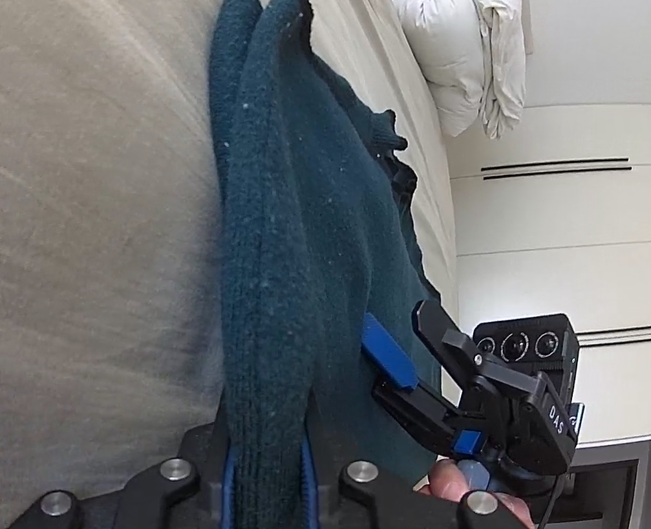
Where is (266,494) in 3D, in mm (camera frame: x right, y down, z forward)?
(-13, 55, 83)

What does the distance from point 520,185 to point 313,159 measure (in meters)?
2.244

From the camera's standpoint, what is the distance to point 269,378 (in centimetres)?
9.7

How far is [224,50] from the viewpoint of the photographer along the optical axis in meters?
0.125

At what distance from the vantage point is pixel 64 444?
0.059 metres

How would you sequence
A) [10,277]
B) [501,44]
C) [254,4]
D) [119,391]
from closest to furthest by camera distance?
[10,277] → [119,391] → [254,4] → [501,44]

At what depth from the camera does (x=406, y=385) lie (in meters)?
0.231

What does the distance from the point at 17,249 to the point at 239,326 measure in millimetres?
59

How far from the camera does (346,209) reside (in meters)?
0.189

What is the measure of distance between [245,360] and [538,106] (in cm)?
272.2

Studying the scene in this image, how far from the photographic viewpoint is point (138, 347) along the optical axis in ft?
0.271

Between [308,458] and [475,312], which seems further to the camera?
[475,312]

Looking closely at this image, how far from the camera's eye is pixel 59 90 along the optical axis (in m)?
0.065

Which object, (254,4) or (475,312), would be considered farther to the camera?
(475,312)

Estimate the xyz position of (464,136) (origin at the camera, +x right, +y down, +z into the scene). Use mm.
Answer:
(881, -796, 2292)

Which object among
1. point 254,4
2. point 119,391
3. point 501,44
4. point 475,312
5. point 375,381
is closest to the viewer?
point 119,391

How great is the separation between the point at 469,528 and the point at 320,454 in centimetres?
3.9

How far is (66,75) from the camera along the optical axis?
0.217 feet

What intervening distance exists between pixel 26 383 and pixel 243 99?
10.7 cm

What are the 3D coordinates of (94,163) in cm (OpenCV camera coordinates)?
(-4.9, -2.3, 7.4)

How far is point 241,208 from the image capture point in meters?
0.112

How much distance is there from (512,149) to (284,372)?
246.0 cm

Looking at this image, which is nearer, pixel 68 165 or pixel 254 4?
pixel 68 165
